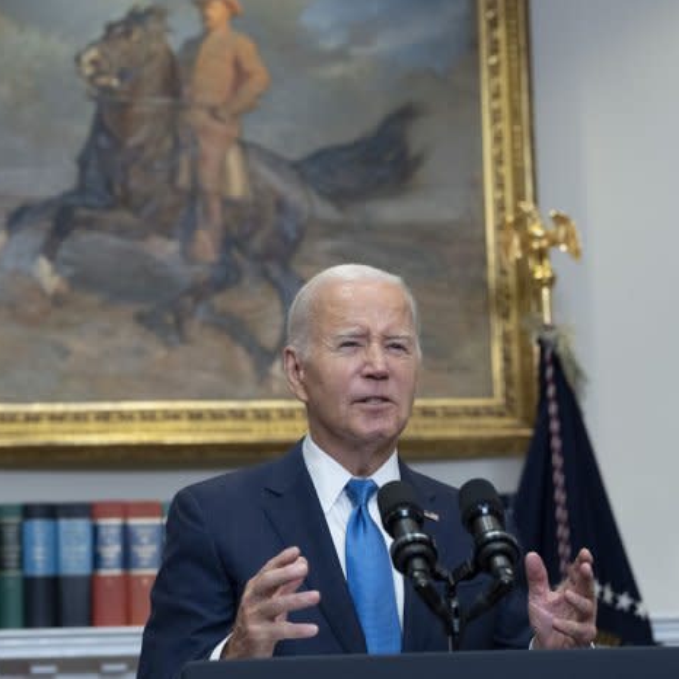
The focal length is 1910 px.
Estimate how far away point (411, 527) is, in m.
3.080
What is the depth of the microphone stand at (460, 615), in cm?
305.1
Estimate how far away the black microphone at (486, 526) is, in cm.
311.1
